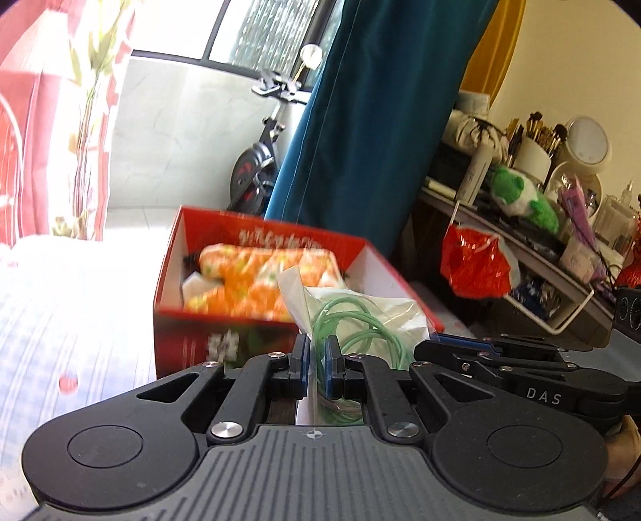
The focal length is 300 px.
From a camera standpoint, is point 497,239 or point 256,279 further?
point 497,239

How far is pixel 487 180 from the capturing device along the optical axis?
0.651 m

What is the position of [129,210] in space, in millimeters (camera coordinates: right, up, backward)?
(-1242, 401, -1699)

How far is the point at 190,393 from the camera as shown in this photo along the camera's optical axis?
74 mm

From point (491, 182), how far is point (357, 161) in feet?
1.188

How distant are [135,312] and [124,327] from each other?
0.035 m

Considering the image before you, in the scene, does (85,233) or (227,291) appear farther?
(85,233)

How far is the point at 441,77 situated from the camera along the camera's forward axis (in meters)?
0.453

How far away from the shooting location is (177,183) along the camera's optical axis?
1863mm

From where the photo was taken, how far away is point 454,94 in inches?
18.75

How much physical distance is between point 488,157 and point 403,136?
0.767 ft

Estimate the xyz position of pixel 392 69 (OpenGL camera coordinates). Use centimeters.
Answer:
(14.4, 37.6, -45.6)

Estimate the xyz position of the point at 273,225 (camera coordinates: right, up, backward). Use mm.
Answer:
(-62, 68, -443)

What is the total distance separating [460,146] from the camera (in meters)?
0.635

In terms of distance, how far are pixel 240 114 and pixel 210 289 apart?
1.913 metres

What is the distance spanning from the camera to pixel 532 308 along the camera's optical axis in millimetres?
503

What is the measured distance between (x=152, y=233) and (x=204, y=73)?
109.2cm

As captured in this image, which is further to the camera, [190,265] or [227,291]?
[190,265]

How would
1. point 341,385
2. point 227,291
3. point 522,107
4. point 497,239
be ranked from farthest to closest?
point 522,107 → point 497,239 → point 227,291 → point 341,385

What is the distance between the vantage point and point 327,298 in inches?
7.24

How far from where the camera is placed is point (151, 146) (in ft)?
5.295

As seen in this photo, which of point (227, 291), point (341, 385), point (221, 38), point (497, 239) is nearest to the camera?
point (341, 385)

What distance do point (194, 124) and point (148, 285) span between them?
1.709 m
